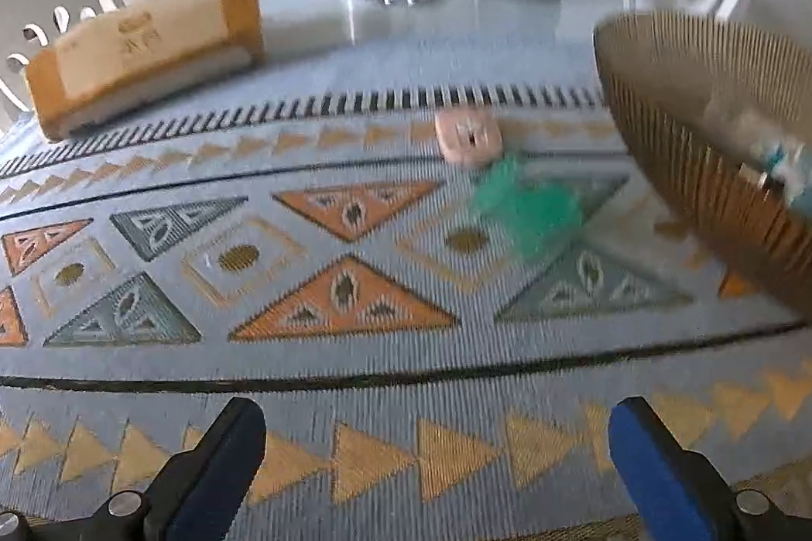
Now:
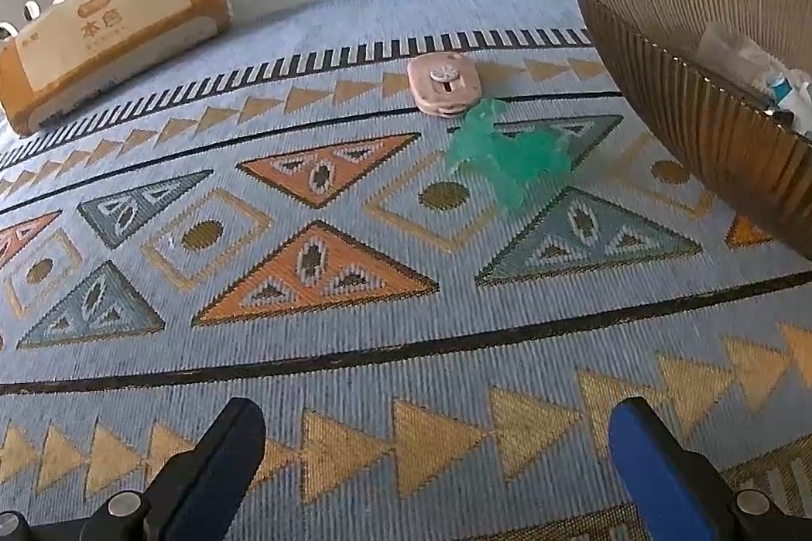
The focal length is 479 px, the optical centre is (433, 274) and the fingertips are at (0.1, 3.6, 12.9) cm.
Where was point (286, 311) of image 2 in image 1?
[319, 333]
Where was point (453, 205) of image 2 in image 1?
[474, 249]
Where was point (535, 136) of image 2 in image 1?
[550, 191]
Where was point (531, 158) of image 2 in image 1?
[546, 211]
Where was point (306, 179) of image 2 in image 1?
[340, 215]
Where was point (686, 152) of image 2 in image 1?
[685, 212]
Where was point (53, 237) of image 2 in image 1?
[83, 244]
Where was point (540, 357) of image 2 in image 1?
[550, 387]
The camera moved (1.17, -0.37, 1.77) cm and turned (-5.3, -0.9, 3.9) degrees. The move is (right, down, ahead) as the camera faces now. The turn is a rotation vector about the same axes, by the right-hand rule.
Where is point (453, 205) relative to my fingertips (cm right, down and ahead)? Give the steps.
Same point in image 1: (474, 249)
Lens distortion: small
Corrected for the turn = (474, 249) rotated by (5.3, 0.9, -3.9) degrees = (479, 201)
Parallax in x = 479 − 453 = 26 px
Pixels from centre = 479 − 433 = 46 px
Depth = (focal length × move right − pixels from centre × move ahead) ÷ parallax = (479 × 1.17 − 46 × 1.77) ÷ 26 = (560.43 − 81.42) ÷ 26 = 479.01 ÷ 26 = 18.4 cm
Right of the camera = (x − centre x) × depth ÷ focal length = (453 − 433) × 18.4 ÷ 479 = 0.8 cm
Down from the camera = (y − centre y) × depth ÷ focal length = (205 − 274) × 18.4 ÷ 479 = -2.7 cm
Offset = (right, down, depth) − fingertips = (0.8, -2.7, 18.4) − (0.1, 3.6, 12.9) = (0.7, -6.3, 5.5) cm
Between the fingers? no
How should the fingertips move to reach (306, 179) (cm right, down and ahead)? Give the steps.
Same point in image 1: (340, 215)
Lens distortion: too large to triangulate
Depth ≈ 19.4 cm
Right of the camera ≈ -5.3 cm
Down from the camera ≈ -4.0 cm
Offset = (right, down, depth) − fingertips = (-5.3, -4.0, 19.4) − (0.1, 3.6, 12.9) = (-5.4, -7.6, 6.5) cm
Between the fingers? no
